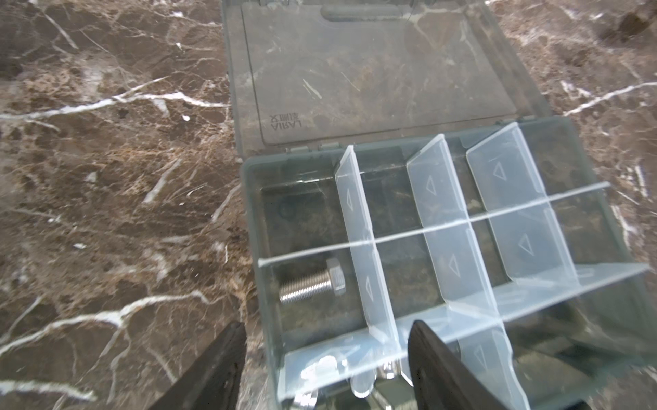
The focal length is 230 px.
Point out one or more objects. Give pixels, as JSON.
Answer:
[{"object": "box", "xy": [250, 220]}]

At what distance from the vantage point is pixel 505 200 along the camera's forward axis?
0.21m

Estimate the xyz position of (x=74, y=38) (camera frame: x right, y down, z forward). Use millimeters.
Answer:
(-222, -138, 203)

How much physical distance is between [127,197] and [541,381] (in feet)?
1.15

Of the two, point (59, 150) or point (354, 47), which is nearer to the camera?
point (59, 150)

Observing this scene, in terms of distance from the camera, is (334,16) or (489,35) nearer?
(334,16)

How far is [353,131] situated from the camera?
0.23 metres

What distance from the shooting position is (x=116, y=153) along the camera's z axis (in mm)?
188

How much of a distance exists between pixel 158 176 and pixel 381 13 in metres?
0.28

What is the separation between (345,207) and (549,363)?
20.9cm

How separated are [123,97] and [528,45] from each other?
464 mm

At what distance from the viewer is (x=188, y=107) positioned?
0.677 feet

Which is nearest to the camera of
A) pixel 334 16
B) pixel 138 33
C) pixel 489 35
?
pixel 138 33

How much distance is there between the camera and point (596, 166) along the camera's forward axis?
0.897 ft

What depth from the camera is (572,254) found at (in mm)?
241

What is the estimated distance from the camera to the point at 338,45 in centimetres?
24.8

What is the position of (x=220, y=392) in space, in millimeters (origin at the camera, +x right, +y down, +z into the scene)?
(-34, 58, 76)

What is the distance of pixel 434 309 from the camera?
19.5 cm
